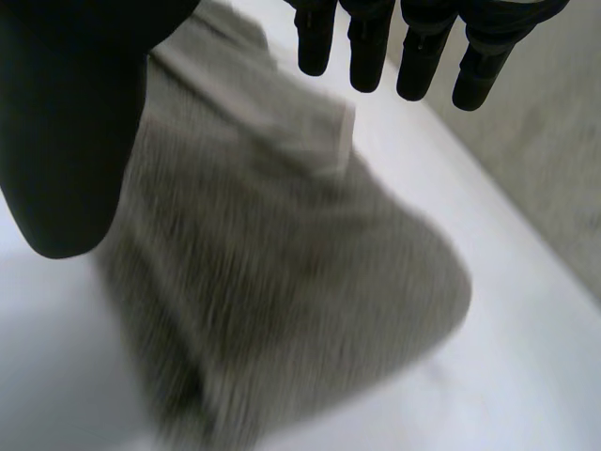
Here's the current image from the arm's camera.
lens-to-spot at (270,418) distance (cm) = 14.9
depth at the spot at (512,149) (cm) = 63.5
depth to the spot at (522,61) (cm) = 61.8
